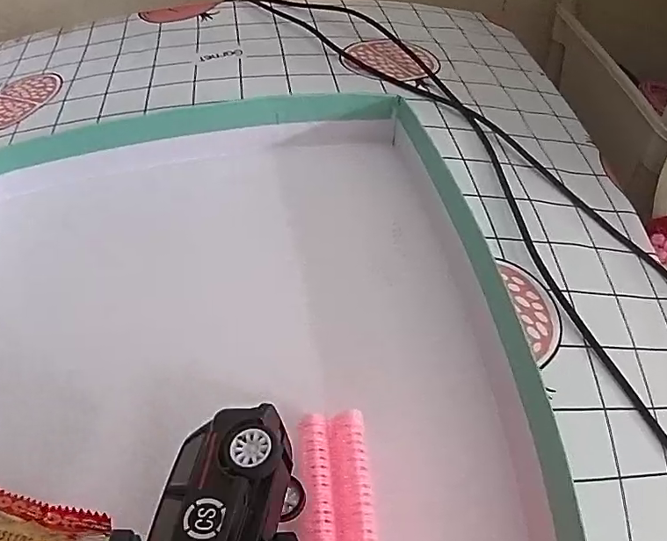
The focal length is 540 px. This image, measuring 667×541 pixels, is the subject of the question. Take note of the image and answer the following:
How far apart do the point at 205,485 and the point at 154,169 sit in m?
0.19

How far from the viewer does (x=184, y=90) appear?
0.32m

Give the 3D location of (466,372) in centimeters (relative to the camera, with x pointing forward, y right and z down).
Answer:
(19.9, 5.1, 3.6)

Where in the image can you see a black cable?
(562, 299)

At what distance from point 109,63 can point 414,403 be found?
314 mm

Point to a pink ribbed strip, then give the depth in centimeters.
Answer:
(342,497), 15.0 centimeters

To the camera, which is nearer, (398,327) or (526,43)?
(398,327)

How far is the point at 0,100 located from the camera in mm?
324

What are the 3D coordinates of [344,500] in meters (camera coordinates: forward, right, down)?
(0.149, 0.005, 0.067)

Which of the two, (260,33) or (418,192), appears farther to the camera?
(260,33)

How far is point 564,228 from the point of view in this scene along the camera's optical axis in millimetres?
262

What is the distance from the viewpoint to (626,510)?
173mm

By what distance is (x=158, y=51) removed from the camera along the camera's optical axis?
0.36m

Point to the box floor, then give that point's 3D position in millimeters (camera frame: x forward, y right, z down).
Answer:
[153, 313], at (206, -71, 16)

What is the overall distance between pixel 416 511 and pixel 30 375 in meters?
0.15

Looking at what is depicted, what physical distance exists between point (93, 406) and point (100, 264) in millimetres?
69

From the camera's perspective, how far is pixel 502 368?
0.19 meters

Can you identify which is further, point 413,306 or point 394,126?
point 394,126

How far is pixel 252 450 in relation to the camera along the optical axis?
114 millimetres

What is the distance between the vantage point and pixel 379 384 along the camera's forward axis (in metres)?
0.19
